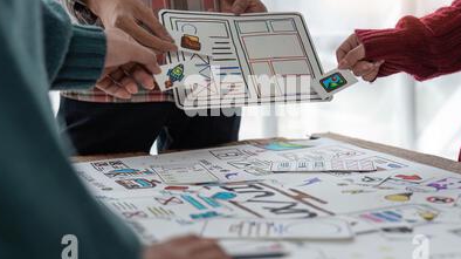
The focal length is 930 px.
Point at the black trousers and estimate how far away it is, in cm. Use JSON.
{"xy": [139, 128], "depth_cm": 183.6}
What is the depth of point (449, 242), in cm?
123.4
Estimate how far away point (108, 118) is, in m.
1.825
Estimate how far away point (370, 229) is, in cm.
127.1
